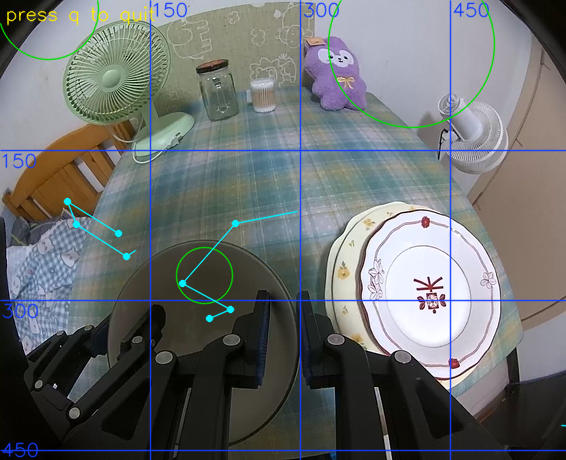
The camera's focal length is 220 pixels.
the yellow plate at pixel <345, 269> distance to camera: 19.2 centimeters
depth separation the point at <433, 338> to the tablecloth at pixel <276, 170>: 16.5 centimeters
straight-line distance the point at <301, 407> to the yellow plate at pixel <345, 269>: 14.2 centimeters
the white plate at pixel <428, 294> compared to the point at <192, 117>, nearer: the white plate at pixel <428, 294>
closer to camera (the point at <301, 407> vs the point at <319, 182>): the point at <301, 407>
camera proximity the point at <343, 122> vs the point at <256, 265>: the point at <256, 265>
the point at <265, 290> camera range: 10.9 centimeters
